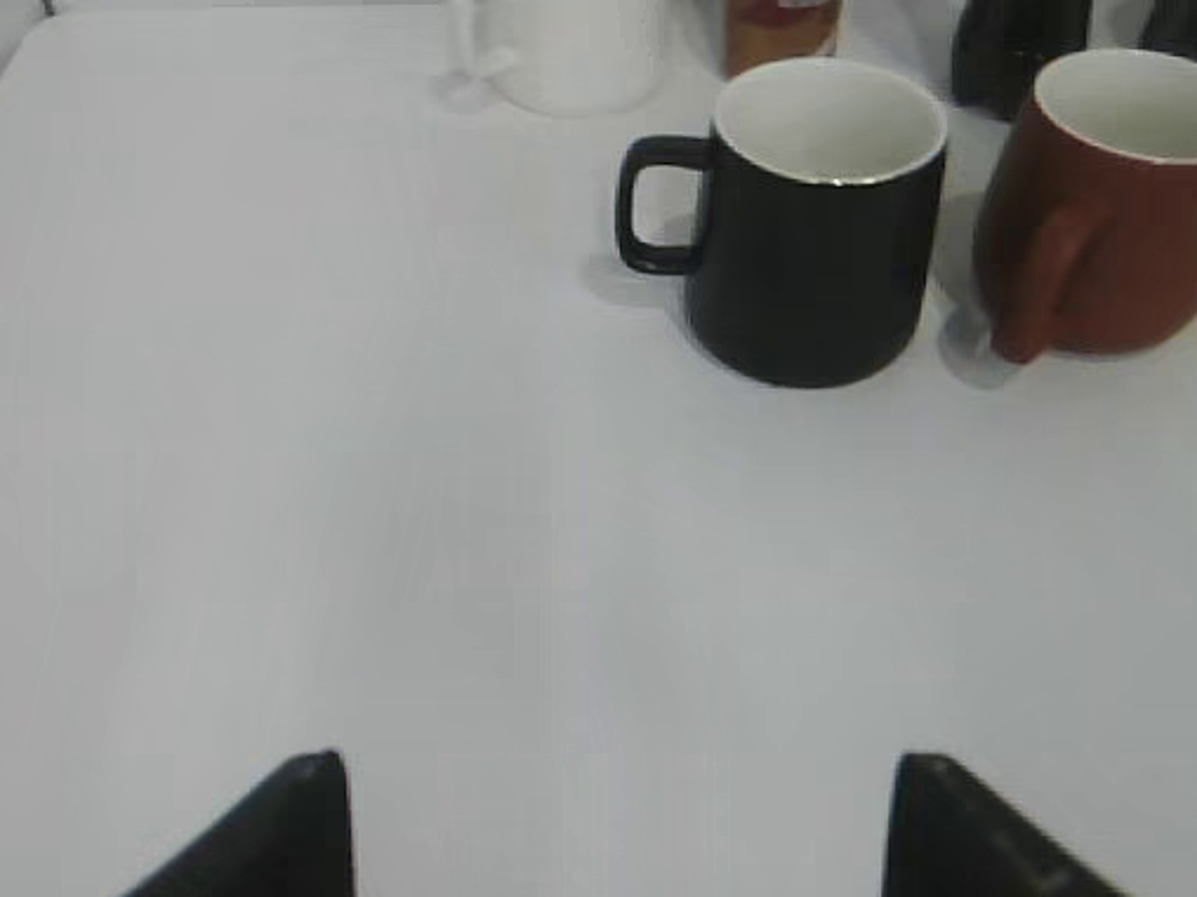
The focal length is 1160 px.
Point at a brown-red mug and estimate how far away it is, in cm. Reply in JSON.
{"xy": [1110, 217], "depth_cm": 39.0}
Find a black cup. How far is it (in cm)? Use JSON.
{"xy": [821, 158], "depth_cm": 43.8}
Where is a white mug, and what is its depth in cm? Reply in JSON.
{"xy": [559, 57], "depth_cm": 53.6}
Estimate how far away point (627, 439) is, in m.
0.408
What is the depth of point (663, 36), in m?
0.559
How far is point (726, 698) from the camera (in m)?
0.335
